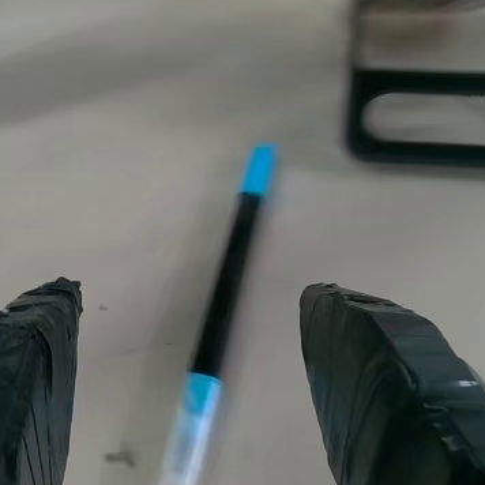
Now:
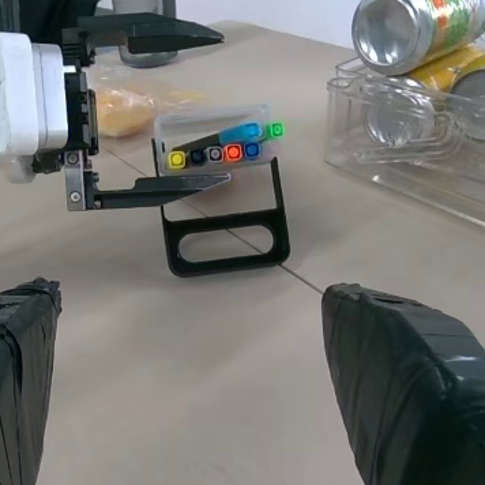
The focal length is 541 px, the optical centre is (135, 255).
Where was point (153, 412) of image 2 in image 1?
hidden
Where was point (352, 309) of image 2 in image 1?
on the gripper
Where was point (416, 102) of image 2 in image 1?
out of view
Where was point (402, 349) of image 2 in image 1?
on the gripper
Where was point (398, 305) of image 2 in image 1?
on the gripper
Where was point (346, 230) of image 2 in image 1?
out of view
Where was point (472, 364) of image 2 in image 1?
on the gripper
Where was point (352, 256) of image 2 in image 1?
out of view
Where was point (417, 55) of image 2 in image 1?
out of view
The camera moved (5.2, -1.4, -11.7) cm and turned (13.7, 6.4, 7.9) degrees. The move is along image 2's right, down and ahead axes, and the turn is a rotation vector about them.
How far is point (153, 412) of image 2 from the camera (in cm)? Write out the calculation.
Same point in image 1: hidden, so can't triangulate
Depth ~ 26.2 cm
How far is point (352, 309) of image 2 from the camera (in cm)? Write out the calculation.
Same point in image 1: it moves with the camera, so can't triangulate
Depth ~ 9.0 cm
